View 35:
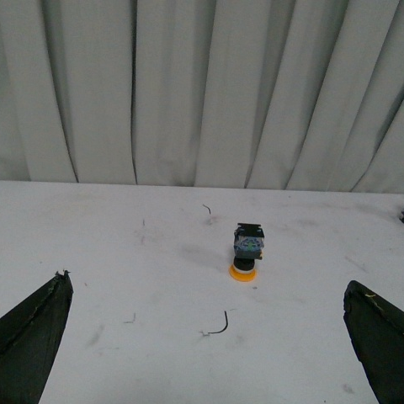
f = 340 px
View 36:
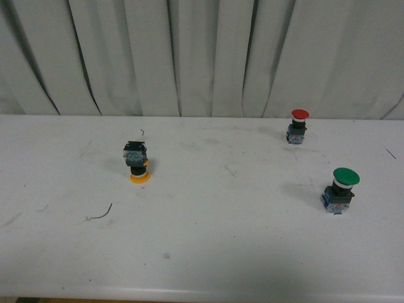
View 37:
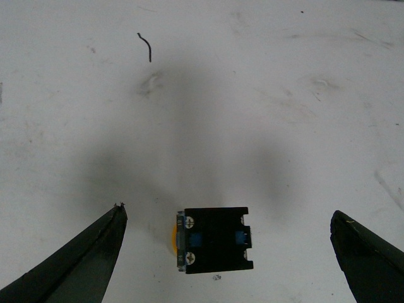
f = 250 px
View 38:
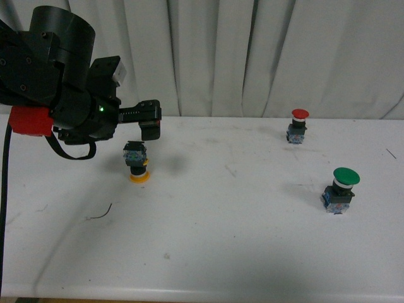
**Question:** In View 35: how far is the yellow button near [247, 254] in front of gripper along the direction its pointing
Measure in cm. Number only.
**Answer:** 28.1

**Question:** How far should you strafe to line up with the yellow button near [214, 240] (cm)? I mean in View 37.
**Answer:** left 0.3

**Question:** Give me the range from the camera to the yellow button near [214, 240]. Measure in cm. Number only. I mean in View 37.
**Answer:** 11.6

